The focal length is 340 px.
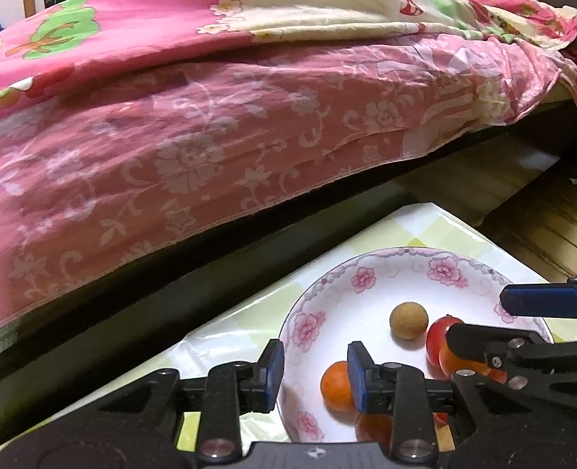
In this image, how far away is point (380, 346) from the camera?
0.211 metres

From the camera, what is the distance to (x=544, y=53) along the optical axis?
0.445m

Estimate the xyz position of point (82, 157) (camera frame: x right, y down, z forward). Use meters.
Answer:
(-0.123, -0.048, 0.169)

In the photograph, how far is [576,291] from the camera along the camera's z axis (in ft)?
0.380

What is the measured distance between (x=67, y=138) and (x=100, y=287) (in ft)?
0.325

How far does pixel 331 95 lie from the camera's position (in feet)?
0.775

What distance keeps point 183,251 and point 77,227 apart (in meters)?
0.077

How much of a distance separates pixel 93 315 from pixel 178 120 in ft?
0.451

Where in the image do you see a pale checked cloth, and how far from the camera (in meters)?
(421, 222), 0.300 meters

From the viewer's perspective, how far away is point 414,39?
29.8 centimetres

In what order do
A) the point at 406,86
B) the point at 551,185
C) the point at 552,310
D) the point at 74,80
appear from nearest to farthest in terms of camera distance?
the point at 552,310, the point at 74,80, the point at 406,86, the point at 551,185

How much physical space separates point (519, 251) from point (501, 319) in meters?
0.597

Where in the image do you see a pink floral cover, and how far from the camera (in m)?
[177, 138], 0.192 m

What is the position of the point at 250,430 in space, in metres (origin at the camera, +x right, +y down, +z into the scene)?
(-0.026, 0.120, 0.182)

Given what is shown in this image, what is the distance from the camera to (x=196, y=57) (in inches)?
8.13

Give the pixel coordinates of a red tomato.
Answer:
(442, 335)

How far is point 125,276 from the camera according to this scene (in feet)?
0.678

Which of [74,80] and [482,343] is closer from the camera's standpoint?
[482,343]

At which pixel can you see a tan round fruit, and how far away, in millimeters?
(408, 320), 204 millimeters

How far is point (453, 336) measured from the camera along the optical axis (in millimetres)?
148

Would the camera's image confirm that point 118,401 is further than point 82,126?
No
